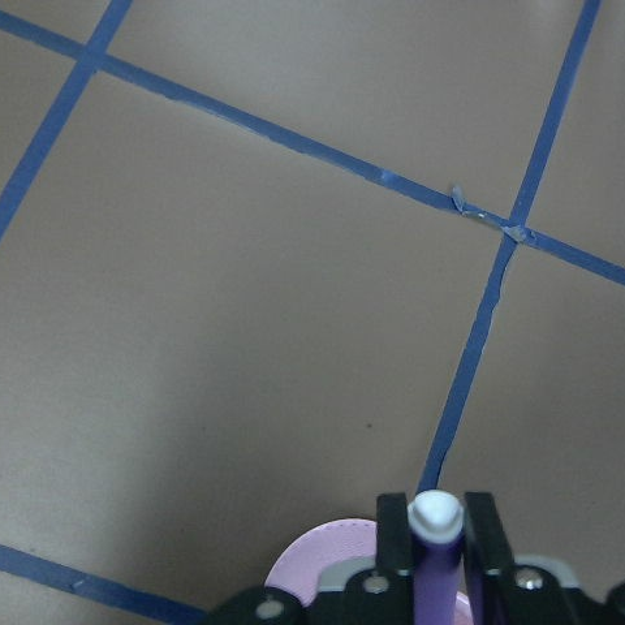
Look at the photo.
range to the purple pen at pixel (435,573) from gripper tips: 1.2 centimeters.
